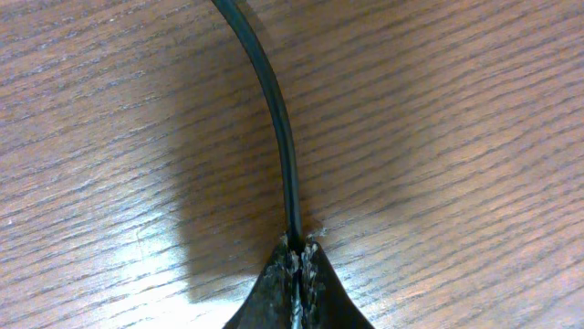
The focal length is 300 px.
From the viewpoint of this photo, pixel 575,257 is 11 centimeters away.
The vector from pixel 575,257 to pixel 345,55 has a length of 11 centimeters.
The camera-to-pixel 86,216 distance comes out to 9 centimeters.
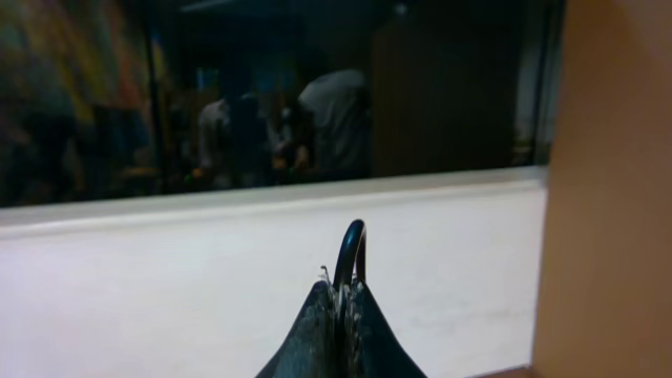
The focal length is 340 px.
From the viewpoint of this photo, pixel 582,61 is 46 centimeters away.
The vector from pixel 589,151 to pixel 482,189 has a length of 15 centimeters.
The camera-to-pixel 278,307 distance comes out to 50 centimeters.
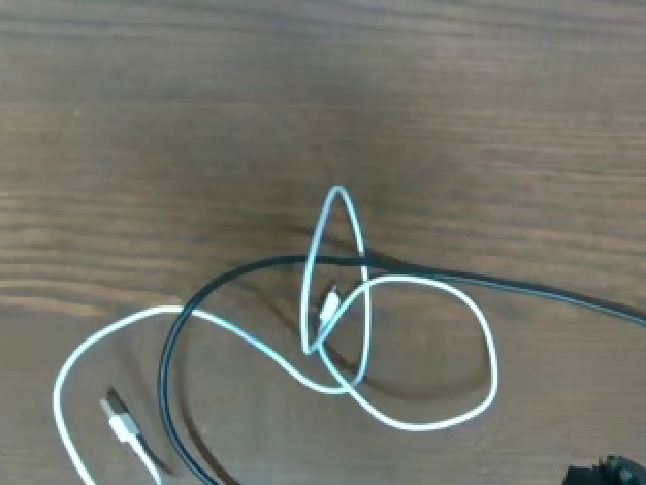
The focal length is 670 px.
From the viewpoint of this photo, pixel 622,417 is 37 centimeters away.
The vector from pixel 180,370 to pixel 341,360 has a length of 9 centimeters.
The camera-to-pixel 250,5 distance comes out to 46 centimeters.
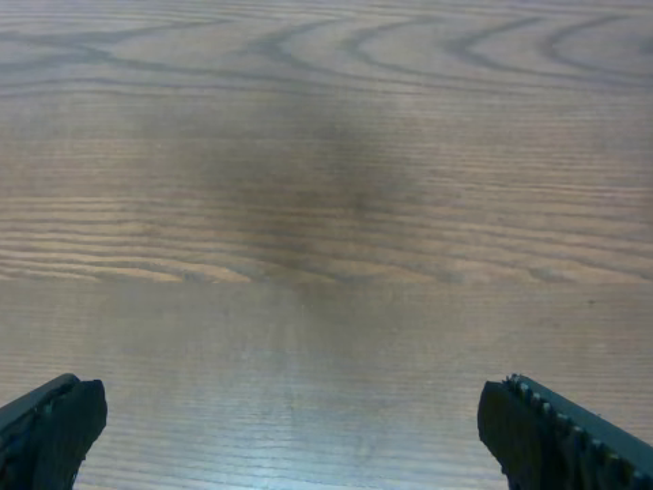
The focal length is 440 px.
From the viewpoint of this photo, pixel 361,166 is 42 centimeters away.
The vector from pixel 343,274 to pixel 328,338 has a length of 6 centimeters.
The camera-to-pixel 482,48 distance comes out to 47 centimeters.
